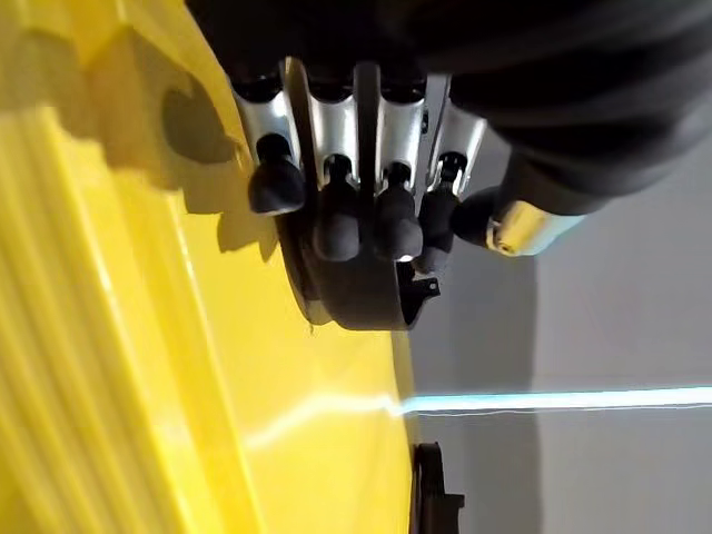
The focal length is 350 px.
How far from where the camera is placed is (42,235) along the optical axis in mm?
80

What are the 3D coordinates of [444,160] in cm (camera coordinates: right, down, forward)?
(2.9, -4.5, 12.4)

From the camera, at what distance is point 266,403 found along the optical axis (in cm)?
13.6

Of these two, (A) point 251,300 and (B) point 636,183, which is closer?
(B) point 636,183

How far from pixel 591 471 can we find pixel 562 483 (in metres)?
0.070

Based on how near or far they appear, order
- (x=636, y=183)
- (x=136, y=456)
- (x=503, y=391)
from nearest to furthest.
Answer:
(x=636, y=183)
(x=136, y=456)
(x=503, y=391)

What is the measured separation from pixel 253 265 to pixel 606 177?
0.113 m

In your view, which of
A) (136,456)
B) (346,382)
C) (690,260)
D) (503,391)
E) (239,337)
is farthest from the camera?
(503,391)

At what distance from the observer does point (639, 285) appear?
0.679 metres

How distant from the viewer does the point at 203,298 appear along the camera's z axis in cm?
10.5

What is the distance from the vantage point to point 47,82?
2.99 inches

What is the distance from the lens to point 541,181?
2.97 inches

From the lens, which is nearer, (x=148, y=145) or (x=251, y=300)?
(x=148, y=145)

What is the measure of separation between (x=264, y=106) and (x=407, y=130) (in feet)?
0.132

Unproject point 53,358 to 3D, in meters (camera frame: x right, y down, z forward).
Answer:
(-0.076, 0.018, 0.085)

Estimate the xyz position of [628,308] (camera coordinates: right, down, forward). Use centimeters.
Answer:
(52.4, 4.3, 69.6)

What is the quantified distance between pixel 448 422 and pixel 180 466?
852mm

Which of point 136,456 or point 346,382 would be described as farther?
point 346,382

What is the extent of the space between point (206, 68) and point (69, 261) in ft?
0.254

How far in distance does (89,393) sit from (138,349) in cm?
1.6

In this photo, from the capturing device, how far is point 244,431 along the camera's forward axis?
0.392 feet

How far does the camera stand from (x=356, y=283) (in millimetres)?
151

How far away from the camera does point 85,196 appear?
80 mm
